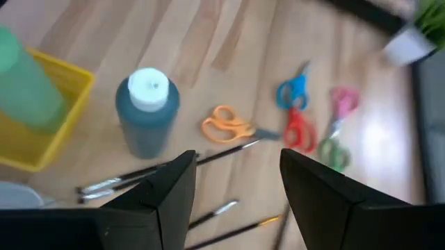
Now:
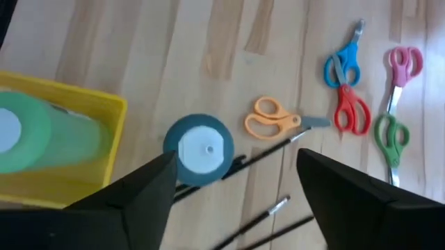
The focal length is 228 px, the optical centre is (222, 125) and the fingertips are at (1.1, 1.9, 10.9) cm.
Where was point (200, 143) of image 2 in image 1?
[146, 80]
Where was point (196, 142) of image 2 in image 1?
[143, 79]
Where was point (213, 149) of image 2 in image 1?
[158, 86]
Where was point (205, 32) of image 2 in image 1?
[178, 47]
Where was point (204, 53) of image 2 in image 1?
[174, 63]
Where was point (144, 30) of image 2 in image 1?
[125, 35]
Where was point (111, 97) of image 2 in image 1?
[81, 71]
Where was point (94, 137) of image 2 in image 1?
[52, 102]
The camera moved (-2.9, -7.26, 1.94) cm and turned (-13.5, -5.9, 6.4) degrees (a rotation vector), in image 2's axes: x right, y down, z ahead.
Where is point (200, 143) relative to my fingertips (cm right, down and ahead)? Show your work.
Match in image 1: (146, 80)
Lens distortion: small
Without the rotation = (146, 80) rotated by (13.5, 5.9, -6.4) degrees = (159, 31)
Parallax in y = 31 - 143 = -112 px
Pixels from centre = 31 - 125 = -94 px
Depth = (focal length · move down - pixels from centre · move ahead) / parallax = (228 · (-7.26) - (-94) · 1.94) / (-112) = (-1655.28 - (-182.36)) / (-112) = -1472.92 / (-112) = 13.2 cm
Right of the camera = (x - centre x) · depth / focal length = (200 - 222) · 13.2 / 228 = -1.3 cm
Down from the camera = (y - centre y) · depth / focal length = (143 - 125) · 13.2 / 228 = 1.0 cm
Offset = (right, down, depth) - fingertips = (-1.3, 1.0, 13.2) - (1.1, 1.9, 10.9) = (-2.4, -0.9, 2.3) cm
Between the fingers? no
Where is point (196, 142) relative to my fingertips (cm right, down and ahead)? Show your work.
Match in image 1: (143, 79)
Lens distortion: small
Without the rotation = (143, 79) rotated by (13.5, 5.9, -6.4) degrees = (156, 30)
Parallax in y = 30 - 142 = -112 px
Pixels from centre = 30 - 125 = -95 px
Depth = (focal length · move down - pixels from centre · move ahead) / parallax = (228 · (-7.26) - (-95) · 1.94) / (-112) = (-1655.28 - (-184.3)) / (-112) = -1470.98 / (-112) = 13.1 cm
Right of the camera = (x - centre x) · depth / focal length = (196 - 222) · 13.1 / 228 = -1.5 cm
Down from the camera = (y - centre y) · depth / focal length = (142 - 125) · 13.1 / 228 = 1.0 cm
Offset = (right, down, depth) - fingertips = (-1.5, 1.0, 13.1) - (1.1, 1.9, 10.9) = (-2.6, -0.9, 2.2) cm
Between the fingers? no
